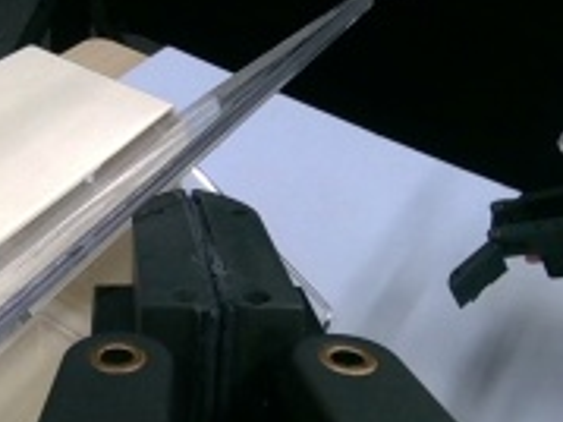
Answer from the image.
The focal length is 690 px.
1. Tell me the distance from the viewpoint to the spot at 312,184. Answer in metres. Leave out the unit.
0.633
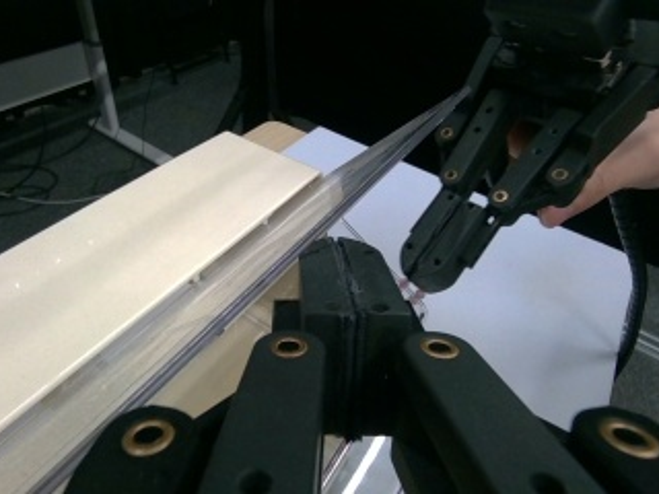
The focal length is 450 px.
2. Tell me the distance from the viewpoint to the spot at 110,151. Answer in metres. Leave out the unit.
1.792
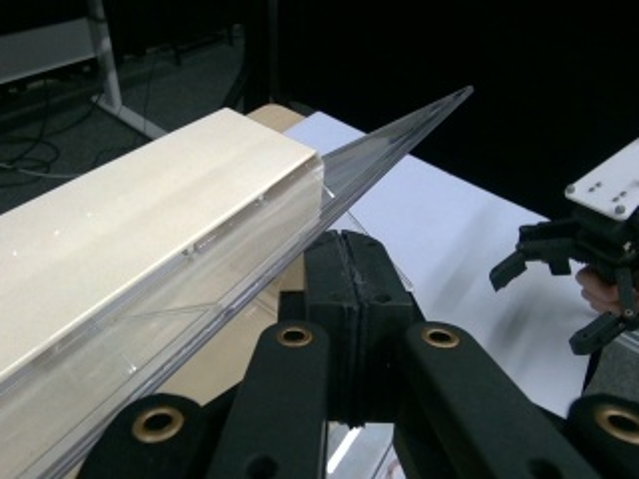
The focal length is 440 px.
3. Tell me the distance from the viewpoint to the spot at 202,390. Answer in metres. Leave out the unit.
0.254
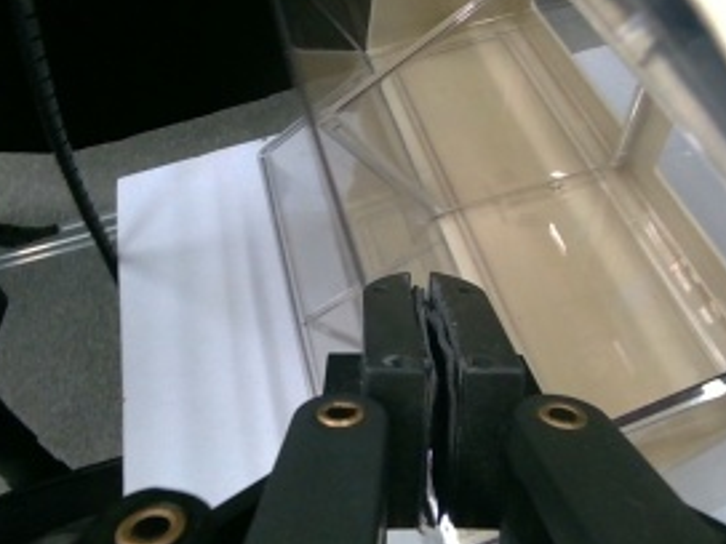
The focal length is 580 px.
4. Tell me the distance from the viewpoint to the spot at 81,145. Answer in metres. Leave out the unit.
1.262
